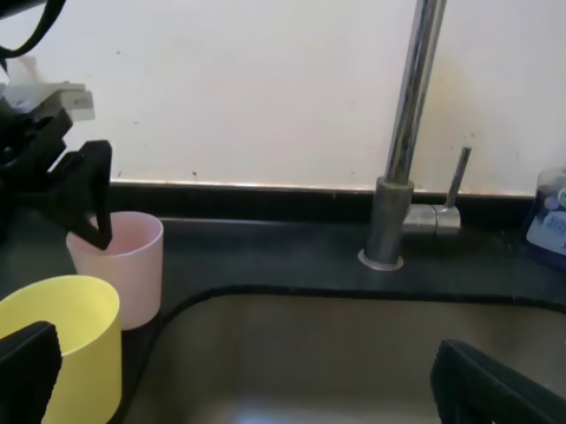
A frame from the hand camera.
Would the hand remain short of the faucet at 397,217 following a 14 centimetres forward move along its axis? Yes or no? yes
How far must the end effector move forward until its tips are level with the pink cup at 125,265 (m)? 0.170 metres
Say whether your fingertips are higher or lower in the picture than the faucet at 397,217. lower
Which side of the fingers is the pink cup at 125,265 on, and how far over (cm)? 9.5 centimetres left
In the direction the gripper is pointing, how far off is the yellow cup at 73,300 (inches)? 5.3 inches
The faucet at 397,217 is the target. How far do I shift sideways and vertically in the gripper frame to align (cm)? 14.9 centimetres right and 11.0 centimetres down
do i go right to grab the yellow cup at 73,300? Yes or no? no
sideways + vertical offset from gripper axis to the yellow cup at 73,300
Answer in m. 0.121 metres left and 0.101 metres down
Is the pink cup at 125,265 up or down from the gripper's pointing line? down
